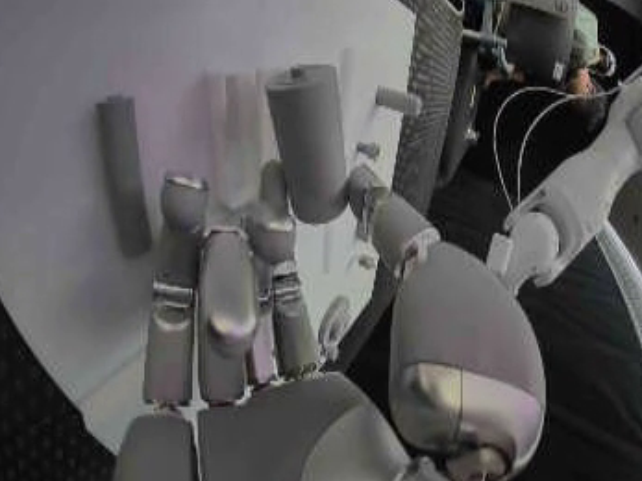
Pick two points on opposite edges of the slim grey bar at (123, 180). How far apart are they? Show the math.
Physical size: about 5.8 cm
Opposite edges: (113, 96), (134, 258)
Size in pixels = sqrt((134 - 113)^2 + (258 - 96)^2) = 163 px
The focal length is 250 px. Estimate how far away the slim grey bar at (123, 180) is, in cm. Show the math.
Depth = focal length * physical size / size in pixels = 250 * 5.8 / 163 = 8.9 cm
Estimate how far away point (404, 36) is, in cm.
25.5
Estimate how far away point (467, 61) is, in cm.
113.5
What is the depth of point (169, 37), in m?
0.080
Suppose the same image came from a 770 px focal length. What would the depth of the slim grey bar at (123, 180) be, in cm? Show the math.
Depth = focal length * physical size / size in pixels = 770 * 5.8 / 163 = 27.4 cm
